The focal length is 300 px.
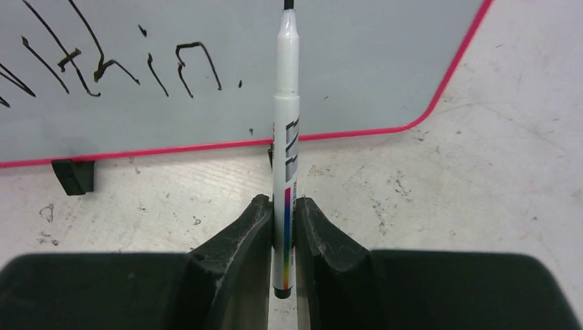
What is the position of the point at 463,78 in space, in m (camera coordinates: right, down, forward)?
(0.176, -0.087, 0.298)

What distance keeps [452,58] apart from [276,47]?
0.143 metres

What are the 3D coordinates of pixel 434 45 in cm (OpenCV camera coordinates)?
(9.0, -7.4, 18.3)

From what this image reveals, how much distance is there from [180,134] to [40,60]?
0.288ft

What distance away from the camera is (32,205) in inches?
9.30

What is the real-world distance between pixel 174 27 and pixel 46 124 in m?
0.119

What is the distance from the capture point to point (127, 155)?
0.229m

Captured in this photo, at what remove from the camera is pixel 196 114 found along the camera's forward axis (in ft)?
0.676

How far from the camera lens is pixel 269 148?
0.264 metres

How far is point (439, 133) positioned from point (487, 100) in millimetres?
66

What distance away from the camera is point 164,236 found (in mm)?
242

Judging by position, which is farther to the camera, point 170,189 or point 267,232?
point 170,189

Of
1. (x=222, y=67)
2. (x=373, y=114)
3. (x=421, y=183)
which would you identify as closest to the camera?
(x=222, y=67)

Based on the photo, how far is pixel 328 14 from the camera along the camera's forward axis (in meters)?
0.161

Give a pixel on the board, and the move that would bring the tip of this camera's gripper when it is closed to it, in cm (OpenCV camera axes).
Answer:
(358, 68), offset (4.8, -8.0, 4.3)

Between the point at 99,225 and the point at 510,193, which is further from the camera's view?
the point at 510,193

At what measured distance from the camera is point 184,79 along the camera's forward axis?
0.597 feet

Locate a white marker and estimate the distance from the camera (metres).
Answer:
(287, 137), 0.115 metres

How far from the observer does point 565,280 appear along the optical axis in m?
0.268
